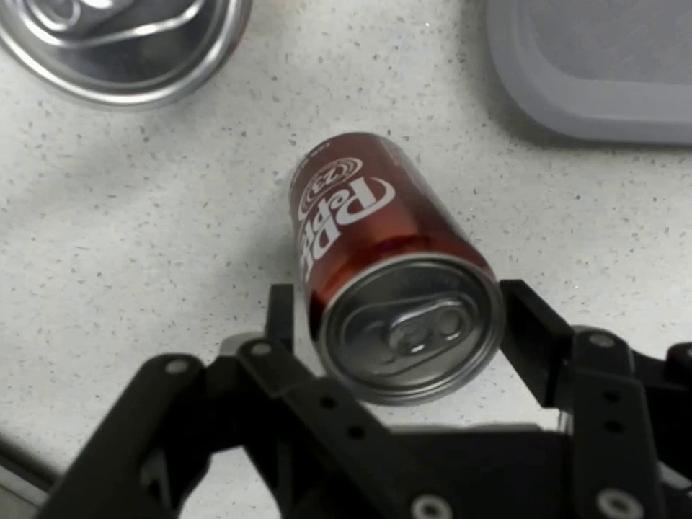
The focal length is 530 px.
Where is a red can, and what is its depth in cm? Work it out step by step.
Location: (399, 283)
Edge pixels: (309, 326), (452, 218)
Span in the image = sqrt((452 - 309)^2 + (326 - 218)^2) = 179 px
Physical span ≈ 5.2 cm
Distance = focal length * physical span / span in the image = 530 * 5.2 / 179 = 15.4 cm
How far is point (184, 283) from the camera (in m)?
0.264
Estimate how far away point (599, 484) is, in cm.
7.2
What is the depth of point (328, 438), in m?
0.083
